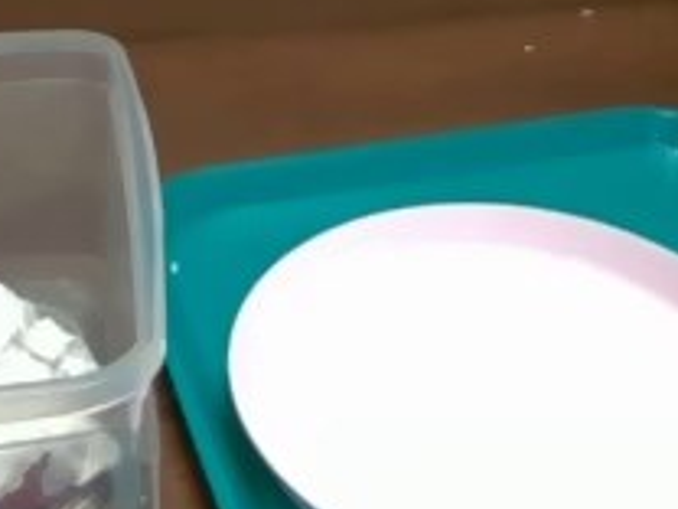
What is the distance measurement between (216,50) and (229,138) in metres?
0.105

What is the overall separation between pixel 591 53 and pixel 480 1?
0.080 metres

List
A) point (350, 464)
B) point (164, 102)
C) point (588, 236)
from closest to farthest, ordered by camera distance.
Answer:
point (350, 464)
point (588, 236)
point (164, 102)

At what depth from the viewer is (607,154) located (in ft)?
1.671

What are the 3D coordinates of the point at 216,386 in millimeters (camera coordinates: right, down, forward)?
(-42, 44, 363)

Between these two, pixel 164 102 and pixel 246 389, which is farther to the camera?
pixel 164 102

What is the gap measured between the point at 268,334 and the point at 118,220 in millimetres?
74

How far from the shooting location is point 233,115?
1.759 feet

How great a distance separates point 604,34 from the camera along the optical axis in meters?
0.648

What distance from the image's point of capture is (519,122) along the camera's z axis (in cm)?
54.2

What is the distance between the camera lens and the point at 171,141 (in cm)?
51.0

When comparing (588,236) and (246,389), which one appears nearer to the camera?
(246,389)

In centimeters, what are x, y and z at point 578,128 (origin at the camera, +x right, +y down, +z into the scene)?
(11.4, -6.1, 50.6)

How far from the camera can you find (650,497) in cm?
32.9

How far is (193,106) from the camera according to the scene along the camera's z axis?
0.541 meters

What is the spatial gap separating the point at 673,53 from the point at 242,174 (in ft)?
1.019

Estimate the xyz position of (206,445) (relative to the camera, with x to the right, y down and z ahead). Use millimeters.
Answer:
(-41, 58, 330)

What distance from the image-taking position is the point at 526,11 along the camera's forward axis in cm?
67.1

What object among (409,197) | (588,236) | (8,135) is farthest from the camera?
(409,197)

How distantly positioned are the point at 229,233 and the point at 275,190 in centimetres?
3.2

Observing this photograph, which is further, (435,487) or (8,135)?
(8,135)

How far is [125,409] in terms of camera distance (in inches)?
8.45

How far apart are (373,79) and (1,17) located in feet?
0.687
